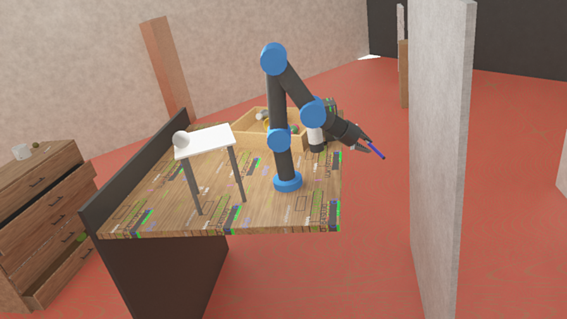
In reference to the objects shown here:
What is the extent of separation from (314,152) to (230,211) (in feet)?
1.501

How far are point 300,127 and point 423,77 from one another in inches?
24.43

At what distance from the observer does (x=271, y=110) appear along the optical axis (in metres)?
1.212

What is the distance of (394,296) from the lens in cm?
198.3

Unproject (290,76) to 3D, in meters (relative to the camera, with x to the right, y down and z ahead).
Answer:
(0.020, -0.250, 1.145)

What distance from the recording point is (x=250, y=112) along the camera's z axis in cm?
190.2

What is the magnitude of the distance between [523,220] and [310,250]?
131.1 centimetres

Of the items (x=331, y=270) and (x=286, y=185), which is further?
(x=331, y=270)

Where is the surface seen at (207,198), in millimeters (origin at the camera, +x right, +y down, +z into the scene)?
(-280, 143, 1389)

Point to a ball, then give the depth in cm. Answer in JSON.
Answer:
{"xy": [181, 139], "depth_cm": 119.6}

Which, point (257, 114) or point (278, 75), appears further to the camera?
point (257, 114)

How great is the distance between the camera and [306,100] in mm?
1163

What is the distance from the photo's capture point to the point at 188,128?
204.2 cm

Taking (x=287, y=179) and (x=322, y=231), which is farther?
(x=287, y=179)

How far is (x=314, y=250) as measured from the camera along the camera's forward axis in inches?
94.00

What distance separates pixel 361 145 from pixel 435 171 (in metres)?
0.274

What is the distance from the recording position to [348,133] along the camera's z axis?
1.219 metres

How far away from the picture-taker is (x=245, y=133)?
1.669 m
